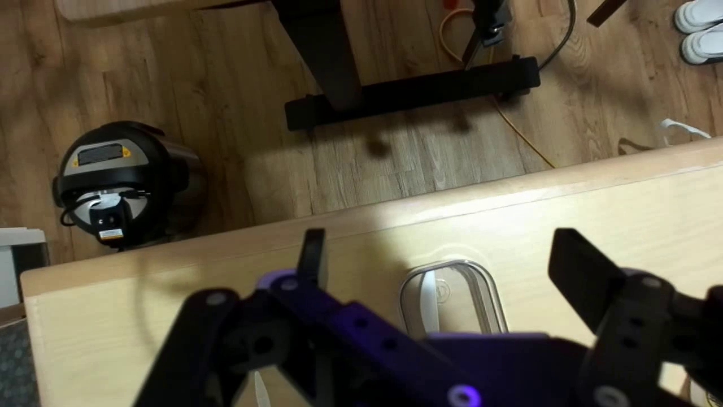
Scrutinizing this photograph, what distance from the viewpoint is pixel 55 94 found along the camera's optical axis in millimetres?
1212

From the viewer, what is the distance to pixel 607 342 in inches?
3.37

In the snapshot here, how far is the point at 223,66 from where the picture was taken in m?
1.182

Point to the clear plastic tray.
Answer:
(460, 311)

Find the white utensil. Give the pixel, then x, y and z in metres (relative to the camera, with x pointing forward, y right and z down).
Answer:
[429,302], at (0.379, 0.060, 0.089)

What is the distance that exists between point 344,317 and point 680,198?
1.312 feet

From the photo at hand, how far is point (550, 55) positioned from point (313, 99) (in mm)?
653

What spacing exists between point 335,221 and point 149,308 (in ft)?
0.649

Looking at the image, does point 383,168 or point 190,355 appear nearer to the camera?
point 190,355

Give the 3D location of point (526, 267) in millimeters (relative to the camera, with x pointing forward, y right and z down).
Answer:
(377, 148, 57)

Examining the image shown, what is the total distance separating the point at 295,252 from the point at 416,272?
11.5 centimetres

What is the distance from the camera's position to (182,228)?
1.130 metres

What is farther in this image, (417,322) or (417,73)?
(417,73)

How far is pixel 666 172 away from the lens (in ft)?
1.219

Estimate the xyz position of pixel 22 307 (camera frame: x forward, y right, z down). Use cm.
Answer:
(87.9, -72.2, 21.9)

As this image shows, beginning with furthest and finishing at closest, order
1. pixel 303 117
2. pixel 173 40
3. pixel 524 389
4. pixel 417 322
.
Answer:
pixel 173 40 > pixel 303 117 > pixel 417 322 > pixel 524 389

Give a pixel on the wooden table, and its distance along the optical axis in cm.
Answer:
[627,226], 37.3 cm

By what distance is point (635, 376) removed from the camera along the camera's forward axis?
0.243 ft

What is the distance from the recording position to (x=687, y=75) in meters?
1.113

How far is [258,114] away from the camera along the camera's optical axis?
1.170 meters
